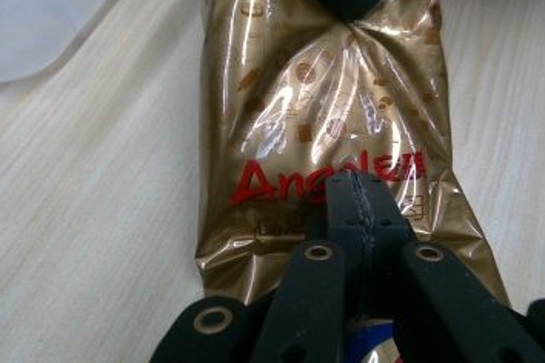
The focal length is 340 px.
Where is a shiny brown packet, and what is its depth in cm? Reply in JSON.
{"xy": [324, 89], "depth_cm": 9.7}
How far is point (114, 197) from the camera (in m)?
0.11
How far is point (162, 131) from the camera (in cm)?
11.8
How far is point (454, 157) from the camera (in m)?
0.13
